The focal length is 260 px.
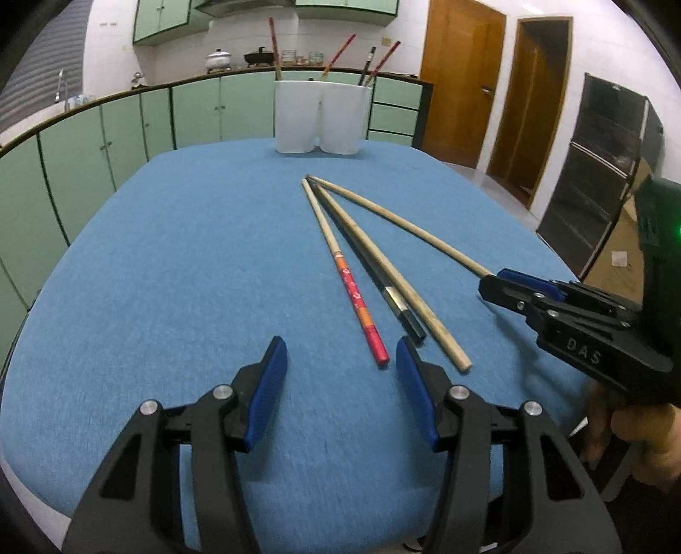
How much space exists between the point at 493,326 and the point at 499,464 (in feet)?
0.30

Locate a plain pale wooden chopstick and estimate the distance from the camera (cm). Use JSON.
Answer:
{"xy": [395, 281], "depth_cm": 16.7}

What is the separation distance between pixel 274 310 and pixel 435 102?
2755 millimetres

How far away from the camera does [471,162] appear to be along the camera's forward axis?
2472mm

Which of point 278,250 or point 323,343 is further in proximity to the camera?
point 278,250

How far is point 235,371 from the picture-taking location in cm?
11.4

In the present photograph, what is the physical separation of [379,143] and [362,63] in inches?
83.56

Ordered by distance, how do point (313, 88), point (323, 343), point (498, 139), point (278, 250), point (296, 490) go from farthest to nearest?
point (498, 139) → point (313, 88) → point (278, 250) → point (323, 343) → point (296, 490)

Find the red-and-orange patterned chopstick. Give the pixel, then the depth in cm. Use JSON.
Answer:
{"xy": [355, 293], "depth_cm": 15.1}

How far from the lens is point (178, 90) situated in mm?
1379

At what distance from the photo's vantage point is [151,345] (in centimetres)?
11.5

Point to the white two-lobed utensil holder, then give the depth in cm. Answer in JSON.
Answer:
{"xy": [319, 116], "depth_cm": 35.1}

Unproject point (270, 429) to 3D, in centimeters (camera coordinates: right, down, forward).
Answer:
(-3.1, 6.5, 9.6)

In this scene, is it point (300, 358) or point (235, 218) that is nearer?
point (300, 358)

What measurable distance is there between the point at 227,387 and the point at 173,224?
19.8 cm

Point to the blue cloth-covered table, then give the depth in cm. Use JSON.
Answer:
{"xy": [170, 255], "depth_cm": 17.2}

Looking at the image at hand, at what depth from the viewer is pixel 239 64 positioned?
5.316ft

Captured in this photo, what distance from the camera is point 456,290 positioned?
0.17 metres

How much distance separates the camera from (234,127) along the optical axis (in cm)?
170.0

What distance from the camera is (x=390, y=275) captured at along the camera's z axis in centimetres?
17.1

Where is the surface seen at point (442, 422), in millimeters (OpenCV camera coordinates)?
(30, 43, 66)
